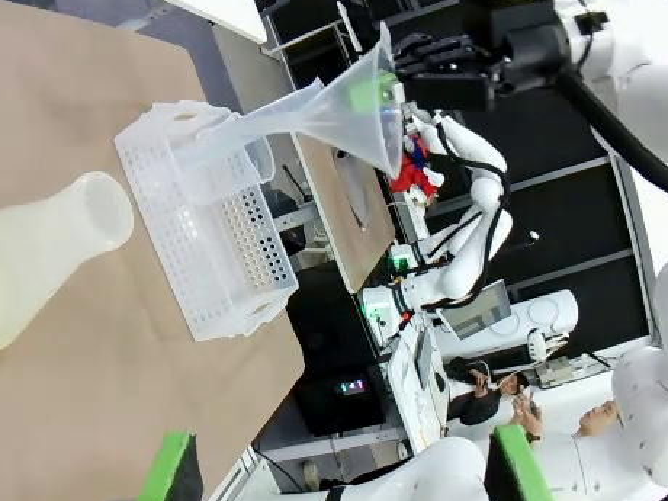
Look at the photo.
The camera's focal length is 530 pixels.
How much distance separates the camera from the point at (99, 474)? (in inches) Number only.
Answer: 15.8
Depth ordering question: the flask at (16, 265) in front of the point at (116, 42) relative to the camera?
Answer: Yep
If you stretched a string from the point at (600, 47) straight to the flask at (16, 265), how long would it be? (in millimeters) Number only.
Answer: 478
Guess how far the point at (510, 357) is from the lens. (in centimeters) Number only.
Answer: 442.5
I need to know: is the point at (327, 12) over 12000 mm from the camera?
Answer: Nope
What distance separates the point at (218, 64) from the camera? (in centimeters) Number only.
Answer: 334.3
